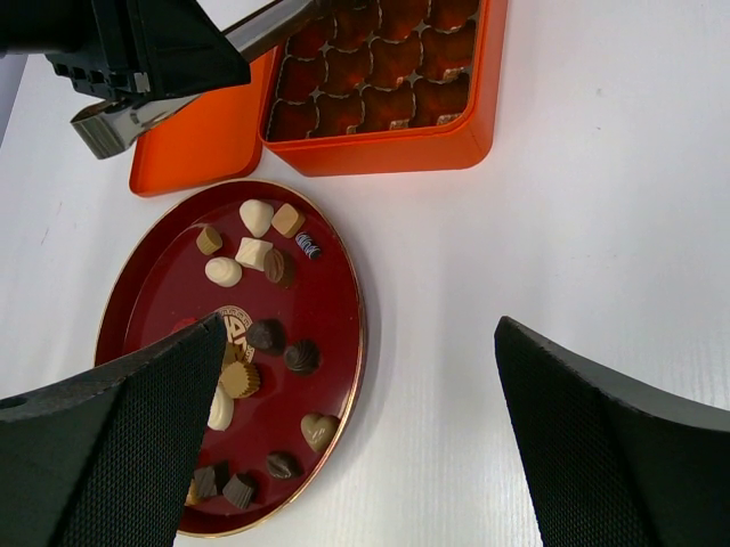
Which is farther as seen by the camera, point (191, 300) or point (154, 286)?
point (154, 286)

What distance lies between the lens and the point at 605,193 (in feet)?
0.967

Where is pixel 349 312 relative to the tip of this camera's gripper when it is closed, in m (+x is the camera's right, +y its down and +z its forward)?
(-0.011, 0.013, 0.203)

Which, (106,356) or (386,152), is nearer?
(386,152)

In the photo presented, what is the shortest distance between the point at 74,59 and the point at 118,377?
21.2 centimetres

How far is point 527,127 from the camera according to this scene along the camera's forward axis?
1.082ft

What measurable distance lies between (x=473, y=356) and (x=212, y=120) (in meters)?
0.381

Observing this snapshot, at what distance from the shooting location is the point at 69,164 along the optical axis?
1.998 feet

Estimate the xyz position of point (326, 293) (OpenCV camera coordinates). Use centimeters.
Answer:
(-3.3, 1.7, 36.7)

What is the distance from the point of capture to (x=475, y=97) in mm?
294

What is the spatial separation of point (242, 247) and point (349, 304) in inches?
4.68

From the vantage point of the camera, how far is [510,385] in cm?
13.4

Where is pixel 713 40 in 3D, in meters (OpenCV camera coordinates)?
(0.226, -0.151, 0.288)

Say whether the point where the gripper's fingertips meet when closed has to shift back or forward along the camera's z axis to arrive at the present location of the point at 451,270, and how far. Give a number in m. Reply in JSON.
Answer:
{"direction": "forward", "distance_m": 0.180}

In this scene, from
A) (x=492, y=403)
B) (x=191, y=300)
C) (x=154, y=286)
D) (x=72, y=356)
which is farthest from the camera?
(x=72, y=356)

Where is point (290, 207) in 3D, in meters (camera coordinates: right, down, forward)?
(-0.067, -0.057, 0.393)

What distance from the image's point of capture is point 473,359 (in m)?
0.306

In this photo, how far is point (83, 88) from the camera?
24.2 cm

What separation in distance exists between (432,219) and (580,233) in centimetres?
10.5

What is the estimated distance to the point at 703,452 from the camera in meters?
0.058

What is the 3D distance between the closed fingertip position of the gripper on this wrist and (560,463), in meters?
0.072

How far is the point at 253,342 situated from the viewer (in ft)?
1.213

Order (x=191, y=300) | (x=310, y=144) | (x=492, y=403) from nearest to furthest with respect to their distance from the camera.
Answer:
(x=492, y=403)
(x=310, y=144)
(x=191, y=300)

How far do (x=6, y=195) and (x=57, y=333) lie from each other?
29.7 centimetres

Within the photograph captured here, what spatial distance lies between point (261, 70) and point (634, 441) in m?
0.495

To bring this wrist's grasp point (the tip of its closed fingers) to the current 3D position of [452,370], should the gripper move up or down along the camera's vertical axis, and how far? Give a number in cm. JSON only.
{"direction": "down", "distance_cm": 5.0}

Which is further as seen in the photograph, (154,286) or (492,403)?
(154,286)
